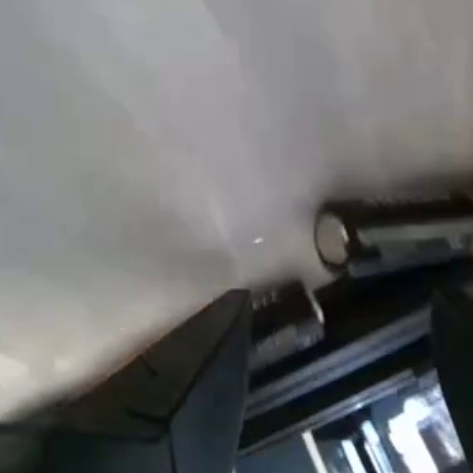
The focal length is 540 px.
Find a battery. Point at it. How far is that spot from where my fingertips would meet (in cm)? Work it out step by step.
Where the fingertips would meet: at (342, 324), depth ~ 10.9 cm
Battery: at (378, 236), depth ~ 10.3 cm
Ahead = object depth - fingertip depth = 10.3 - 10.9 = -0.6 cm
Right of the fingertips ~ 0.6 cm
Down from the fingertips ~ -1.8 cm
Total distance = sqrt(ahead**2 + right**2 + down**2) = sqrt((-0.6)**2 + 0.6**2 + (-1.8)**2) = 2.0 cm
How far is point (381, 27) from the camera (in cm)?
7.8
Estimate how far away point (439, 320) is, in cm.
10.1
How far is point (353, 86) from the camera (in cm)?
8.6
